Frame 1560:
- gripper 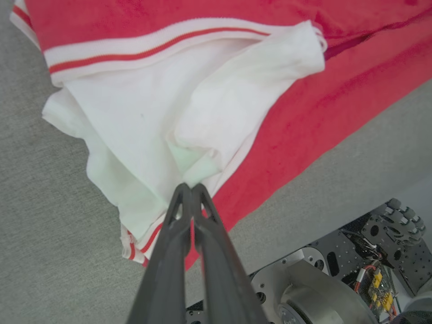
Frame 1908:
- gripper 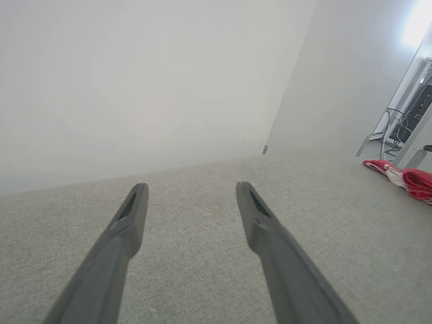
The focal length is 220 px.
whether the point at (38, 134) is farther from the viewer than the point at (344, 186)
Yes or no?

No.

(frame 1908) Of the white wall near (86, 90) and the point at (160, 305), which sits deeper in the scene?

white wall near (86, 90)

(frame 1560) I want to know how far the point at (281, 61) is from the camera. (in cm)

13.6

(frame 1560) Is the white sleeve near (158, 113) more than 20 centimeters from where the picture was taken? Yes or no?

No.

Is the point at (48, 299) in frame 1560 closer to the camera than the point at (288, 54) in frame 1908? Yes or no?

Yes.

